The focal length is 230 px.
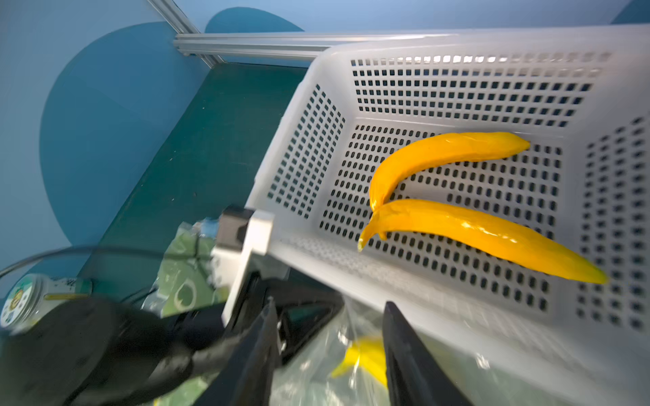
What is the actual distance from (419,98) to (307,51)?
0.234m

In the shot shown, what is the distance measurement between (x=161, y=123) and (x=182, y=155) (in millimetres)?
137

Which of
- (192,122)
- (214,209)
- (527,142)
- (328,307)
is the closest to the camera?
(328,307)

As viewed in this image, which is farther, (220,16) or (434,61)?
(220,16)

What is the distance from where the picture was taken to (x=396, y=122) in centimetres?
34.9

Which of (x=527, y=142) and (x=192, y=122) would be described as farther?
(x=192, y=122)

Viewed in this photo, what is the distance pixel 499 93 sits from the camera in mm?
253

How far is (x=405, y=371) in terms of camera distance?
0.231 feet

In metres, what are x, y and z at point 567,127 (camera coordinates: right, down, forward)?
(0.273, -0.070, 0.253)

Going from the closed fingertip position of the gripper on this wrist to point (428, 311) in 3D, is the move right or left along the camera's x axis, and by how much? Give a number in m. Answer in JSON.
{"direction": "right", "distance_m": 0.077}

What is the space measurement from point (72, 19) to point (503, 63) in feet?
2.406

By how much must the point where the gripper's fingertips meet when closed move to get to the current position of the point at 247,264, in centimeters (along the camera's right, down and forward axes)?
(-6.7, 0.6, 10.5)

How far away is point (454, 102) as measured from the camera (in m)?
0.284

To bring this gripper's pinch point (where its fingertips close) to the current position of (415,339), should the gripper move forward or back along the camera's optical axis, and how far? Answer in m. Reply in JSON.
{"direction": "back", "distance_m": 0.022}

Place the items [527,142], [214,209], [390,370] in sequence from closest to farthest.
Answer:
[390,370], [527,142], [214,209]

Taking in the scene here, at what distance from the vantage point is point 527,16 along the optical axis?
0.257 metres

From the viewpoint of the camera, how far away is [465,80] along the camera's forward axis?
0.260m

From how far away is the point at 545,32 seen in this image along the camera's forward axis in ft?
0.668

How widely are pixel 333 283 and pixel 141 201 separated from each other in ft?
1.863

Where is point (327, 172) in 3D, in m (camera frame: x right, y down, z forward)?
(0.007, -0.032, 0.346)

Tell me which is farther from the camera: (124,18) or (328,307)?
(124,18)

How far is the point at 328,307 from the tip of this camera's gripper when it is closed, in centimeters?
14.7

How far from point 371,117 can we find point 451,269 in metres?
0.234

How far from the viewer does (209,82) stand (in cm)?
63.8

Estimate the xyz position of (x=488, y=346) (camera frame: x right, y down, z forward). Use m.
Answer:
(0.108, 0.093, 0.149)

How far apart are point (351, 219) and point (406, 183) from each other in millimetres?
88

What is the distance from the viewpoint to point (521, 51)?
0.720ft
